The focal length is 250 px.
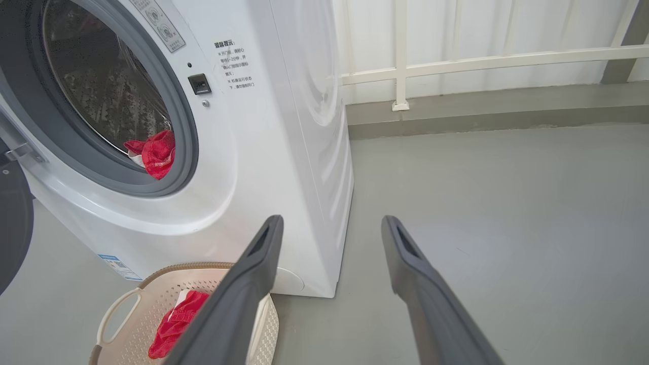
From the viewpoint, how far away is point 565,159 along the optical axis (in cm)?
79.1

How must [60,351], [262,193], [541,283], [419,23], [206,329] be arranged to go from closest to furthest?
[206,329] → [262,193] → [541,283] → [60,351] → [419,23]

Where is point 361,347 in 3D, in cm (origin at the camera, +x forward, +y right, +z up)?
(48.2, 7.5, -28.2)

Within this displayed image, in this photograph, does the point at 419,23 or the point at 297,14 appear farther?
the point at 419,23

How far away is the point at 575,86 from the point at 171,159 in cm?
157.8

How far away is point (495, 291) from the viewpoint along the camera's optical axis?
51.7 centimetres

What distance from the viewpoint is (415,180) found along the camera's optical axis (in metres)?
0.853

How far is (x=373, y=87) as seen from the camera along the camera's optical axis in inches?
47.59

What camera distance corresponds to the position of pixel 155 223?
0.501 m

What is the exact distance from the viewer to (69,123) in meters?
0.453

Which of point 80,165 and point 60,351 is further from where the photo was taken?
point 60,351

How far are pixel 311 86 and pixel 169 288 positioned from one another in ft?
1.703

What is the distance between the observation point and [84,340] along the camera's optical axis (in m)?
0.601

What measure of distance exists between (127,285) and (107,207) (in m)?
0.344

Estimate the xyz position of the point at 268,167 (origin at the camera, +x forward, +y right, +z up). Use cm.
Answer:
(33.6, -7.4, 4.8)

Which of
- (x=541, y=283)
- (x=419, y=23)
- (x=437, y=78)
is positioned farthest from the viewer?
(x=437, y=78)

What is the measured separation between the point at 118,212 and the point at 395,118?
3.344 feet

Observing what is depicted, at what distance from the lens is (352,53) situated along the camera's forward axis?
1108 mm

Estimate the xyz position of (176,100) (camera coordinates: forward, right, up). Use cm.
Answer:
(31.6, -18.8, 13.1)

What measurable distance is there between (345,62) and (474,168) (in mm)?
730

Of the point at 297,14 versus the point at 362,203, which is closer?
the point at 297,14

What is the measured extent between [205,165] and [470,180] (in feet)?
2.562

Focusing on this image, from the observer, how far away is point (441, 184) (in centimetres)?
81.1
